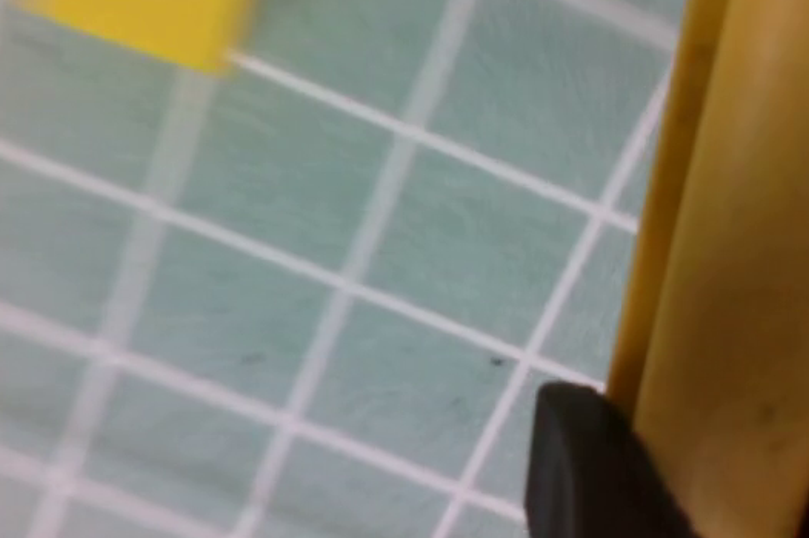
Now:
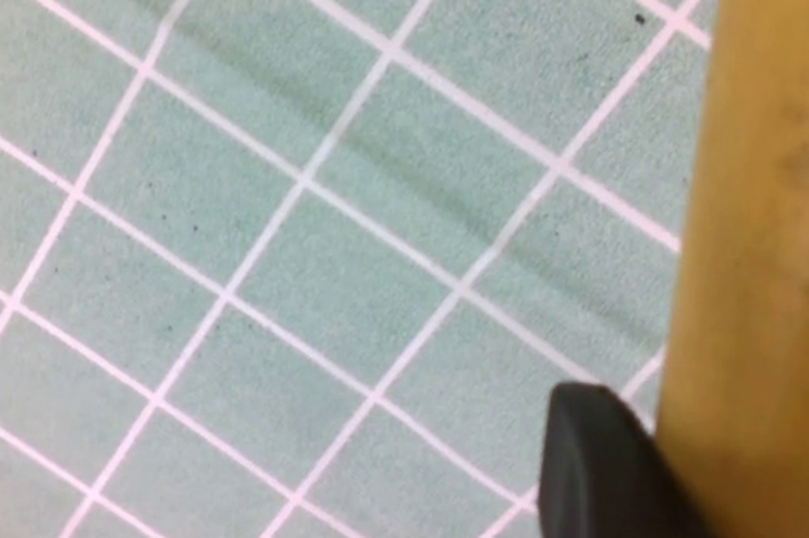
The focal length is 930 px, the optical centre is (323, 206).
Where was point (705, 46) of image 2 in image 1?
[564, 374]
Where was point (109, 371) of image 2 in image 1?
out of view
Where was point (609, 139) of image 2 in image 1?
[501, 464]
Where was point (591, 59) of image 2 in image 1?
[468, 400]
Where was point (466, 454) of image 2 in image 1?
out of view
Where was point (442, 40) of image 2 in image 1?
[331, 408]
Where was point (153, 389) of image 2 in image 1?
out of view
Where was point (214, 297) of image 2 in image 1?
out of view
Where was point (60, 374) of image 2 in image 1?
out of view
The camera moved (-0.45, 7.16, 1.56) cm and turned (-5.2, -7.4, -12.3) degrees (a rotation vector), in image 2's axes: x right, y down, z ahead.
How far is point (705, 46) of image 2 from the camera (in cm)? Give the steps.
Match in image 1: (564, 374)
Lens distortion: small
With the camera's turn undone = (564, 374) rotated by (5.2, 7.4, 12.3) degrees = (658, 355)
Disparity in y = 355 − 46 = 309 px
Pixels from centre = 355 − 206 = 149 px
Depth = (focal length × move down − pixels from centre × move ahead) / disparity = (930 × 7.16 − 149 × 1.56) / 309 = (6658.8 − 232.44) / 309 = 6426.36 / 309 = 20.8 cm
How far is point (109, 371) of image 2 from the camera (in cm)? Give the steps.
Match in image 1: out of view, so can't triangulate
Estimated depth ≈ 27.2 cm
